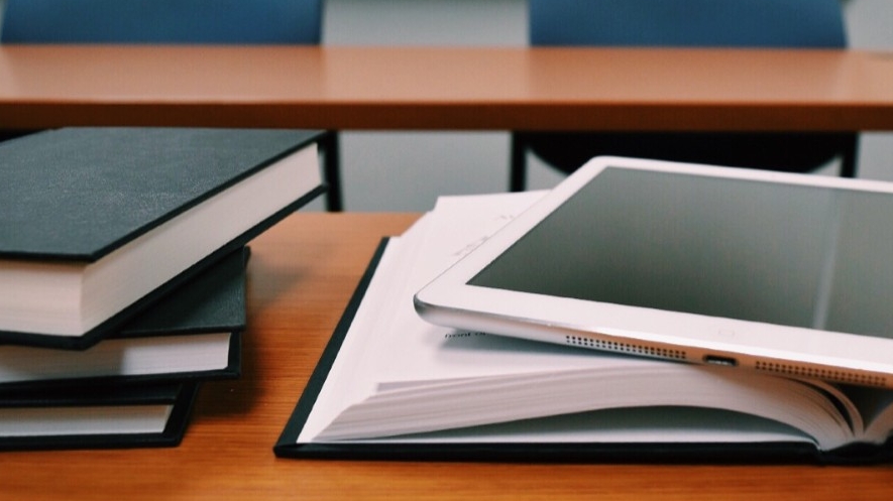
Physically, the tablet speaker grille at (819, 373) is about 2.6 cm in length.
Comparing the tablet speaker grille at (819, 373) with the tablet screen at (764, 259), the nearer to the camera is the tablet speaker grille.
